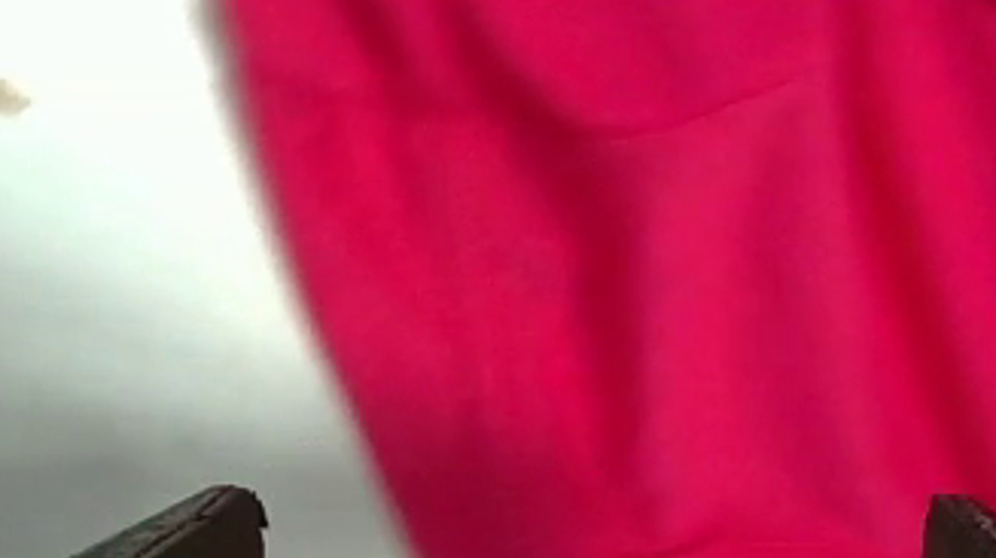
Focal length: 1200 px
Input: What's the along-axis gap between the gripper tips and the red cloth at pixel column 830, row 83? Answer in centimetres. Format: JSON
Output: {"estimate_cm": 10.6}
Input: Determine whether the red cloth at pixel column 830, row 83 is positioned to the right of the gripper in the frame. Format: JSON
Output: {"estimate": true}
